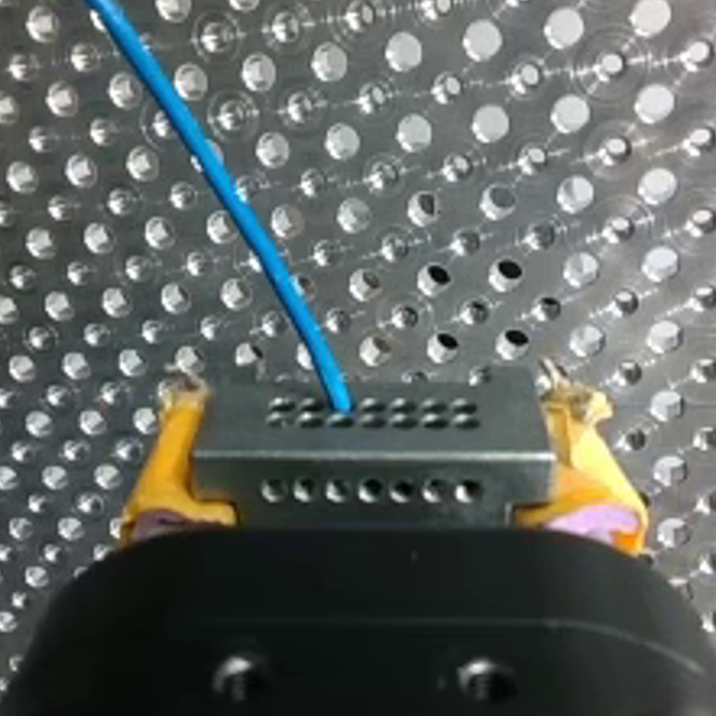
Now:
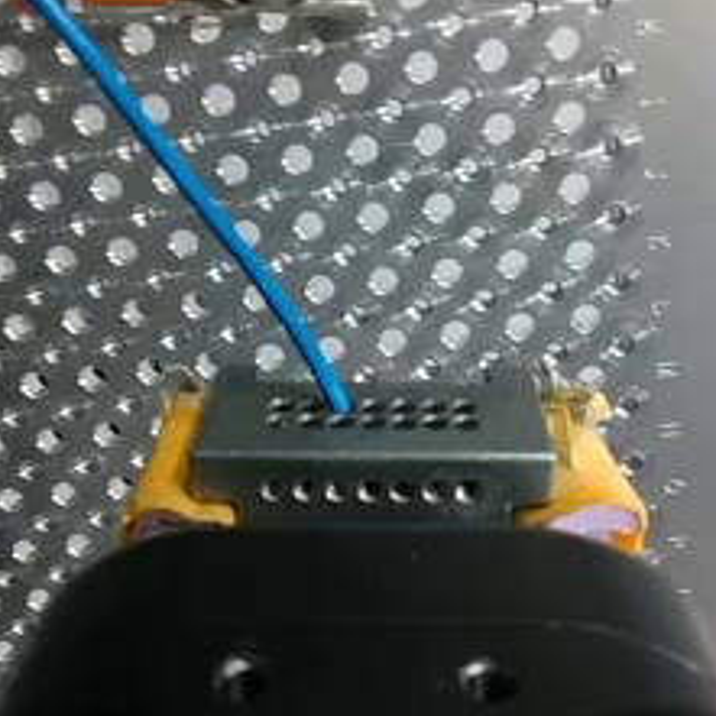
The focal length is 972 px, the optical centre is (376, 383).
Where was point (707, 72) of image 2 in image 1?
out of view
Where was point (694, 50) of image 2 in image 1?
out of view
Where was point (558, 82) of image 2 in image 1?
out of view
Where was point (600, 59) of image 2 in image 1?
out of view
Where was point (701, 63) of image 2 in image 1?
out of view
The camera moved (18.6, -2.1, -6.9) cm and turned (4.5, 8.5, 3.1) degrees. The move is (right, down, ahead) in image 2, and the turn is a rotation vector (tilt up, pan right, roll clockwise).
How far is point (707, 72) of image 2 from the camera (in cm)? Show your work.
In image 1: out of view, so can't triangulate
Depth ≈ 29.8 cm
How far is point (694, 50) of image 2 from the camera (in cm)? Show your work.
In image 1: out of view, so can't triangulate
Depth ≈ 29.6 cm
